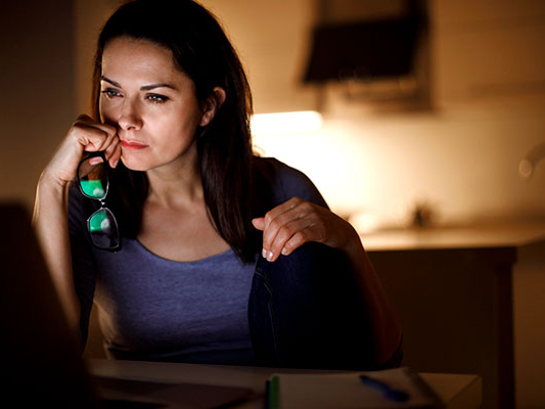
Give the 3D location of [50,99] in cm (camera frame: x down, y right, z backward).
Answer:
(-59, -125, -368)

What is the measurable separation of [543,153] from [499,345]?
1644 millimetres

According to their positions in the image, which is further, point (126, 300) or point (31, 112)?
point (31, 112)

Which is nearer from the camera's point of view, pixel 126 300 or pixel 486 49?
pixel 126 300

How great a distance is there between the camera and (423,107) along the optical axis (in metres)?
3.26

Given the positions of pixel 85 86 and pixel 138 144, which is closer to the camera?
pixel 138 144

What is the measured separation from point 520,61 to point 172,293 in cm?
246

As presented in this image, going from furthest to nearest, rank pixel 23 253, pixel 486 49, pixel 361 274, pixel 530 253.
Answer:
pixel 486 49 > pixel 530 253 > pixel 361 274 > pixel 23 253

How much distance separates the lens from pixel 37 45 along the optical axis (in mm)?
3690

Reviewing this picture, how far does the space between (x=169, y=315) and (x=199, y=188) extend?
329 mm

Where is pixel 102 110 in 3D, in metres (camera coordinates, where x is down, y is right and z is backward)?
(-0.19, -0.35, -1.33)

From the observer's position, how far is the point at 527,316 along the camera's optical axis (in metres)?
2.12

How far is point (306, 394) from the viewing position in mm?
645

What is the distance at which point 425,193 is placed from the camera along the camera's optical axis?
3.44 m

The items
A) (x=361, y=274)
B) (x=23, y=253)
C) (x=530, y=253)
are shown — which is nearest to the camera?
(x=23, y=253)

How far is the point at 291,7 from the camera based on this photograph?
11.4ft

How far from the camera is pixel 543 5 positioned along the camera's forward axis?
311 centimetres

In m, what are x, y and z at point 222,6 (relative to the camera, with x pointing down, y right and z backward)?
(-1.08, -0.27, -3.59)

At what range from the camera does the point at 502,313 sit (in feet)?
6.33

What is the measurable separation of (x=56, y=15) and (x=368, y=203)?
6.71ft

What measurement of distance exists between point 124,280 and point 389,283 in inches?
38.4

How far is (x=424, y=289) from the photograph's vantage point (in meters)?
2.02

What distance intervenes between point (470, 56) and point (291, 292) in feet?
8.07
